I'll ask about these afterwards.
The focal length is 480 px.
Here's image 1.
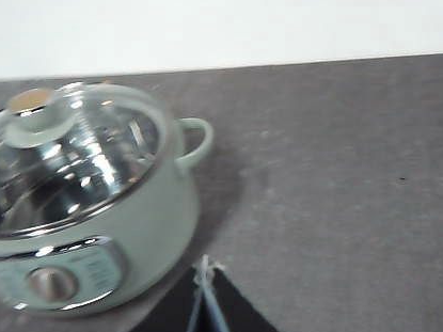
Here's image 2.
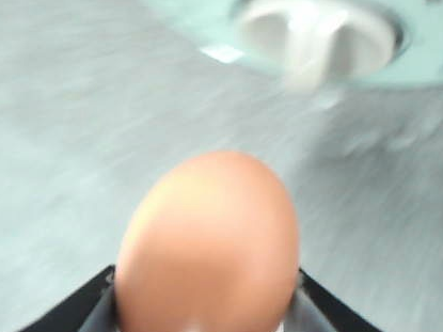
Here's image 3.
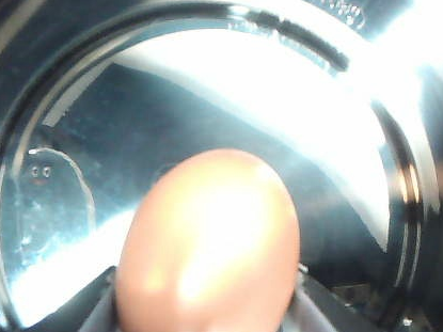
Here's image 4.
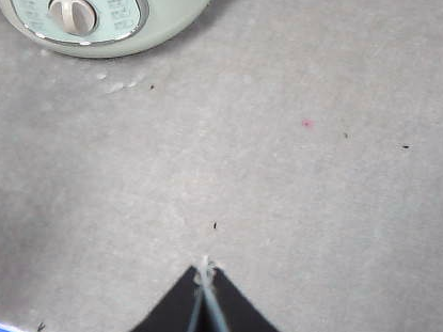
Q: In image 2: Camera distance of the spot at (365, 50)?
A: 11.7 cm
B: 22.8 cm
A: A: 11.7 cm
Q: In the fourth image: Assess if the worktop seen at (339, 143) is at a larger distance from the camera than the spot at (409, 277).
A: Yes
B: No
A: A: Yes
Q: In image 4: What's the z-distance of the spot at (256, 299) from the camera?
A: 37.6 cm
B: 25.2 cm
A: A: 37.6 cm
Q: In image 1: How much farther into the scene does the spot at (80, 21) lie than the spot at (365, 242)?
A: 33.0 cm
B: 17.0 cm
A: A: 33.0 cm
